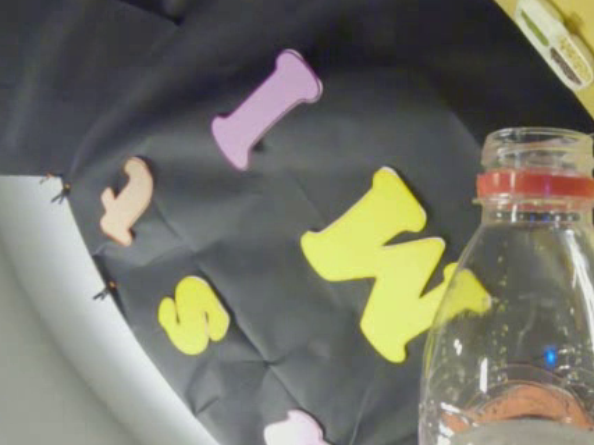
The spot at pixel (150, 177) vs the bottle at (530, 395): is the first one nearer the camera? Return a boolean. false
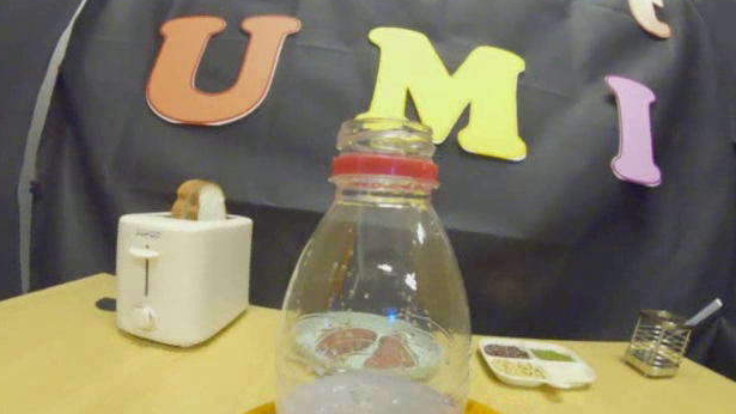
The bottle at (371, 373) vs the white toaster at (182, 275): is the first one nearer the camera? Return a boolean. true
